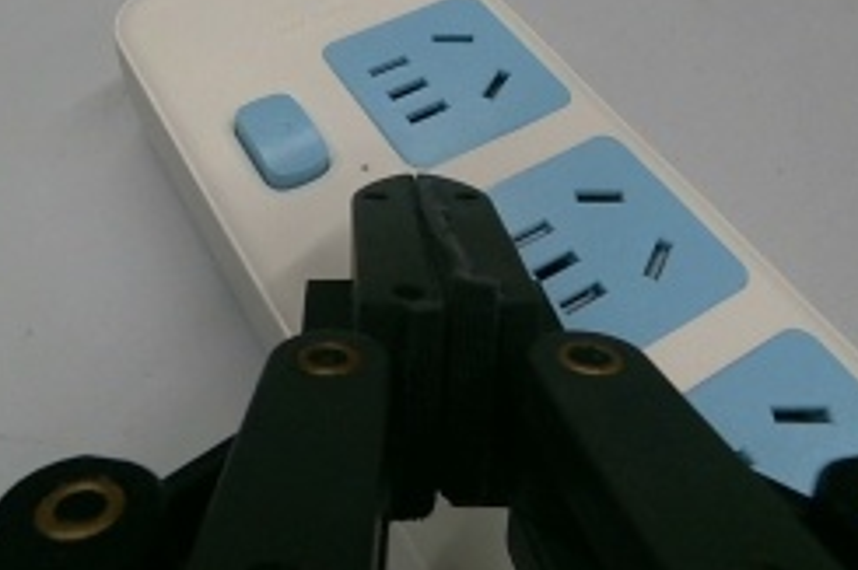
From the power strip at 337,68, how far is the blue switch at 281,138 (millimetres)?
21 millimetres
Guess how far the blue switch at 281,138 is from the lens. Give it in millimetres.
126 millimetres
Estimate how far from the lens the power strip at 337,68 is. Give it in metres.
0.14 metres
